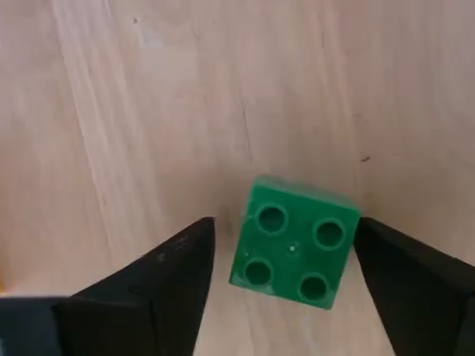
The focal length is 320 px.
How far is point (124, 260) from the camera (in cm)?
13.1
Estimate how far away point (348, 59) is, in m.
0.113
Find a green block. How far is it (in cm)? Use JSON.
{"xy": [301, 219], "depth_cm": 10.3}
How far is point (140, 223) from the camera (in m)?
0.129
